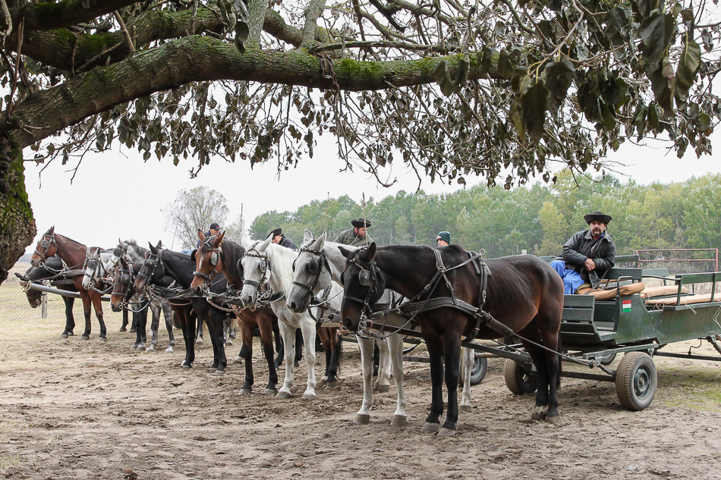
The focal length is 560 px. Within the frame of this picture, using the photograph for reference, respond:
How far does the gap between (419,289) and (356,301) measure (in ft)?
2.08

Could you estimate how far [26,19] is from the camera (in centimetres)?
370

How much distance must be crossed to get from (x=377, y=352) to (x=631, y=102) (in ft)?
16.9

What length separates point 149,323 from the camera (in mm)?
20234

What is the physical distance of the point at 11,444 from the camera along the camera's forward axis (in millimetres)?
5043

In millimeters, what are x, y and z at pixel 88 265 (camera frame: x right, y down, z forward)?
(-6308, 581, 13086)

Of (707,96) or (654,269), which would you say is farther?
(654,269)

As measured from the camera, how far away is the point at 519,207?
4684 centimetres

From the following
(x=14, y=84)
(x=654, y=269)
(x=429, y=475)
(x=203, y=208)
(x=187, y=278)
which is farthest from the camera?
(x=203, y=208)

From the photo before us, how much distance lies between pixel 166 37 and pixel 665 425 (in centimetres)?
592

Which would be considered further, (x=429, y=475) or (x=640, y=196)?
(x=640, y=196)

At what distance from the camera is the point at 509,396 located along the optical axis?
717cm

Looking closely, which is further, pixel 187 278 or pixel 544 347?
pixel 187 278

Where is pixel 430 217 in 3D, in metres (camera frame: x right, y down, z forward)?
(5.49, -1.78, 44.16)

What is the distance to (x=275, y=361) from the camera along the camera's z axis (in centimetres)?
1021

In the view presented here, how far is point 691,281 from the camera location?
668 cm

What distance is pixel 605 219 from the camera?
22.3ft

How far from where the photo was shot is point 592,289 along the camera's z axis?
6.68 meters

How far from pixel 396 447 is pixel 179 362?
6.76m

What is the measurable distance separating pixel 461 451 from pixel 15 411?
523 cm

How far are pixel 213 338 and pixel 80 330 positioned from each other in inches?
332

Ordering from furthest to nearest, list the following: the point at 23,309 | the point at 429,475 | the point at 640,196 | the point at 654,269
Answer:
1. the point at 640,196
2. the point at 23,309
3. the point at 654,269
4. the point at 429,475

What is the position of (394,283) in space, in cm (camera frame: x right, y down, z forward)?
(32, 41, 533)
